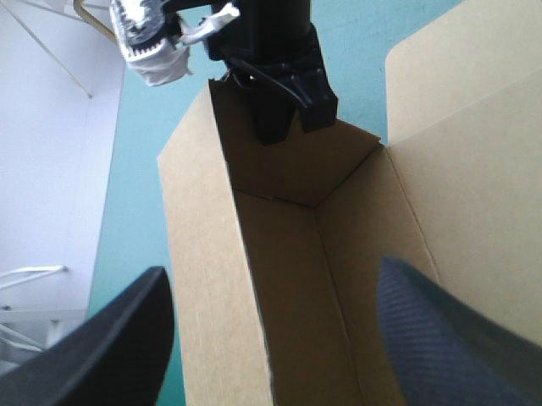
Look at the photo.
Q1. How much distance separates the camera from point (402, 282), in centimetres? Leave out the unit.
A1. 9.9

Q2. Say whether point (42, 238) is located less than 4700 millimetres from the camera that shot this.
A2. Yep

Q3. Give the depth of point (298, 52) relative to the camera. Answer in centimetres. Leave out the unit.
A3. 24.0

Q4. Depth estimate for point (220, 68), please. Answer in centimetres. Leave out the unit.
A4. 58.6

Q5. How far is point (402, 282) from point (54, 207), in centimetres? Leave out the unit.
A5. 212.7

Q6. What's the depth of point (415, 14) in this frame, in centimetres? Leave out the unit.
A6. 42.3

